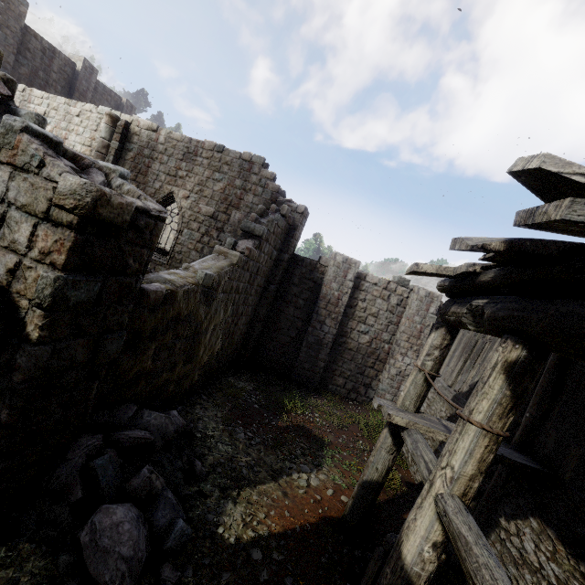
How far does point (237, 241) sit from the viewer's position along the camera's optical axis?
31.1 ft

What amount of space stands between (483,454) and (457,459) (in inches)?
10.2

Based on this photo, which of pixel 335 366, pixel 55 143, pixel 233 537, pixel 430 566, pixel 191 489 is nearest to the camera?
pixel 430 566

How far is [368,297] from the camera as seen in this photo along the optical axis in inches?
554

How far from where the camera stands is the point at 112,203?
3.35 meters

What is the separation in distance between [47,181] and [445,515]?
543 centimetres

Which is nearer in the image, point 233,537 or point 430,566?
point 430,566

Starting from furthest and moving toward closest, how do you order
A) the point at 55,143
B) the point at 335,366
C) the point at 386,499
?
the point at 335,366, the point at 386,499, the point at 55,143

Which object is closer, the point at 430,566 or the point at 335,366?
the point at 430,566

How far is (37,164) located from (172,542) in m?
5.11

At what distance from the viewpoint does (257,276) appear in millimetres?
11109

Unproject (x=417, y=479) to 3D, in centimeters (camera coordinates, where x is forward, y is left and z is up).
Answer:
(845, -361, -540)

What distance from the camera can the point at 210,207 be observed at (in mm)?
13500

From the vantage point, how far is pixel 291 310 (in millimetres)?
13938

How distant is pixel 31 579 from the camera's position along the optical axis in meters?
3.26

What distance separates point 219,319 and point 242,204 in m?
6.43

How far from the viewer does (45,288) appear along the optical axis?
309 cm

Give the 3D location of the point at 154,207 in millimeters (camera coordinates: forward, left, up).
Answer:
(4176, 1964, 1207)

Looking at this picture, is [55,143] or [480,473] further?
[55,143]

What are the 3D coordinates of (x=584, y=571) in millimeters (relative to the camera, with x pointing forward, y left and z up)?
(3611, -3606, -3448)

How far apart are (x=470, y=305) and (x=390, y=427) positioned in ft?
9.06

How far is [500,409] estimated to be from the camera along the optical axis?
10.1 ft

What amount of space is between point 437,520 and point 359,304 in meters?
11.2
